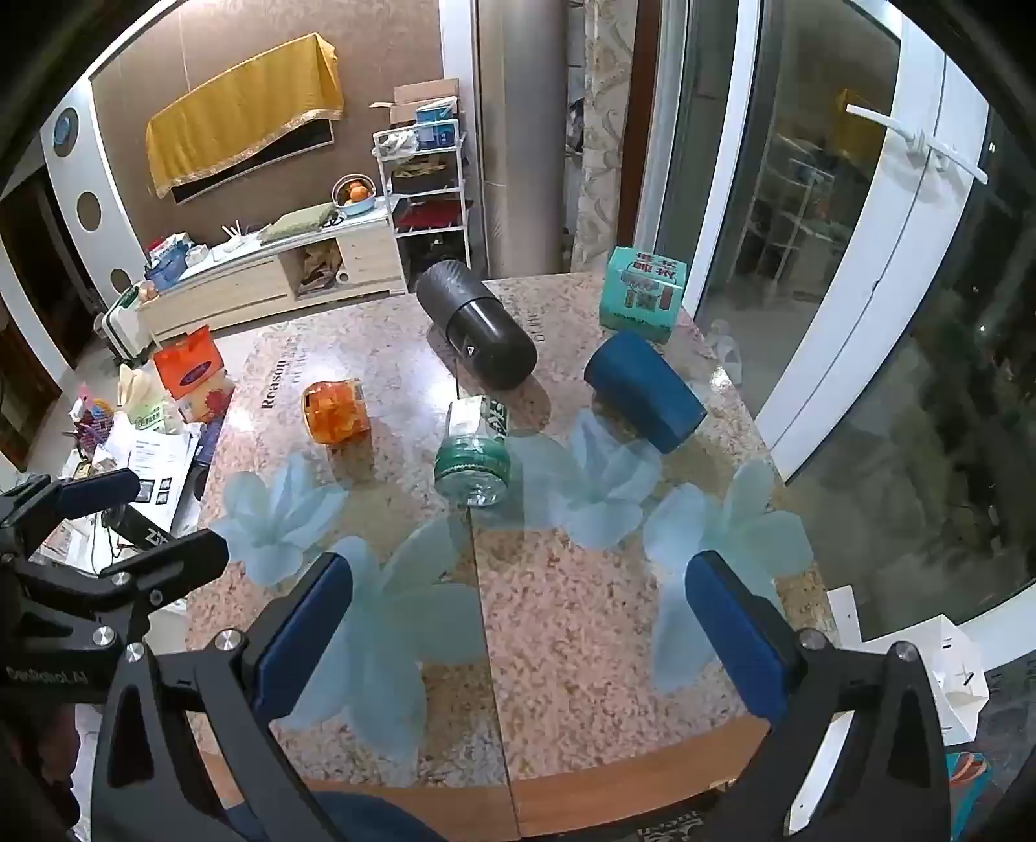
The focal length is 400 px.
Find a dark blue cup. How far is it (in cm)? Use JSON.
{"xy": [644, 391], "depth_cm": 36.3}
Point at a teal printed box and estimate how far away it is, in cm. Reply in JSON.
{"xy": [642, 295], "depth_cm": 41.9}
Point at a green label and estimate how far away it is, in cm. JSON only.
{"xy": [472, 446], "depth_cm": 31.9}
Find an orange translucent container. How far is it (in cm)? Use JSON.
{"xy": [335, 411], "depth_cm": 35.6}
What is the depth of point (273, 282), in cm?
160.1
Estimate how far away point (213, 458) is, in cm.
39.2
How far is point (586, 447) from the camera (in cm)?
39.4
